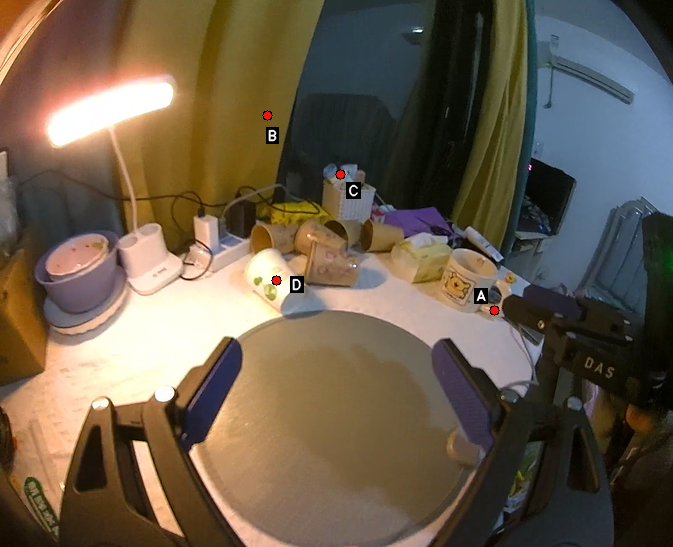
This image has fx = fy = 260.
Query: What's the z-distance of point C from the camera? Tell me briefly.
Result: 21.6 inches, roughly.
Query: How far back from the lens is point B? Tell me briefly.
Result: About 15.7 inches.
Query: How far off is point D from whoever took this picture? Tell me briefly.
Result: That's 13.7 inches.
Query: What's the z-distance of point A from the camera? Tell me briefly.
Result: The camera is 15.8 inches from point A.
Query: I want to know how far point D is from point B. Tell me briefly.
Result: About 12.0 inches, straight-line.
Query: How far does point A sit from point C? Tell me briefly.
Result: Best guess: 16.8 inches.
